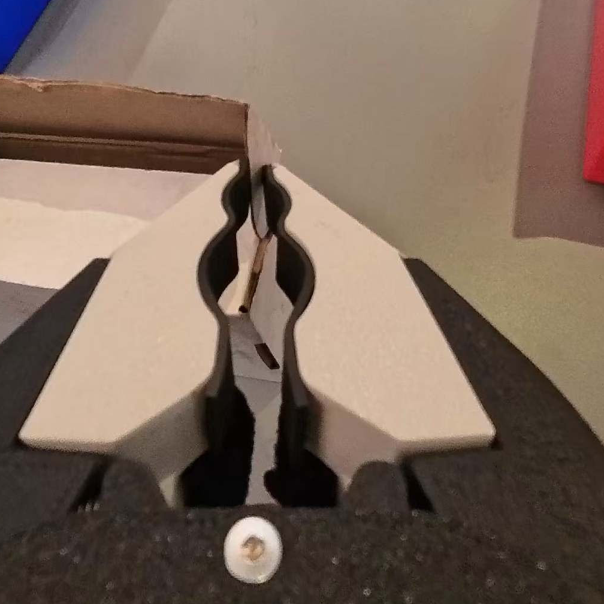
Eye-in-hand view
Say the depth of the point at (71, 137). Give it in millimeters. 176
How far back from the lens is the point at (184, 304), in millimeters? 85
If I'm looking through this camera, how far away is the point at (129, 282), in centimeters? 8.8
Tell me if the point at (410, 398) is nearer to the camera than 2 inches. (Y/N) N
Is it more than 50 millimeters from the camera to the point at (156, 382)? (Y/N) Y
